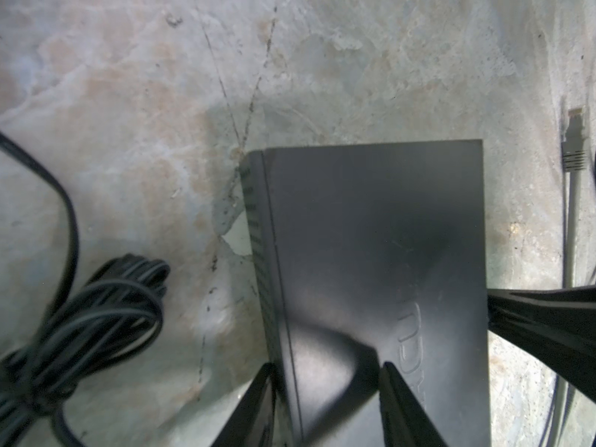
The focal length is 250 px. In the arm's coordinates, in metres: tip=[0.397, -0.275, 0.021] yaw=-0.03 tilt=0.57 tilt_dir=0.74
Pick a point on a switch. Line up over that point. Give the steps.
Switch: pixel (371, 239)
Going straight down, the gripper lands at: (322, 374)
Error right in the image ≈ 0.015 m
Error up in the image ≈ 0.048 m
Image right, in the arm's axes = (cos(yaw), sin(yaw)) = (cos(-0.03), sin(-0.03)) = (1.000, -0.030)
Image up, in the arm's axes = (-sin(yaw), cos(yaw)) = (0.030, 1.000)
Move = error right · image right + error up · image up = 0.015 · (1.000, -0.030) + 0.048 · (0.030, 1.000) = (0.016, 0.048) m
Target = tip + move = (0.397, -0.275) + (0.016, 0.048) = (0.413, -0.227) m
Length of the move = √(0.016² + 0.048²) = 0.051 m
Lined up to begin with (within 0.02 m)? 0.051 ≥ 0.02, so no
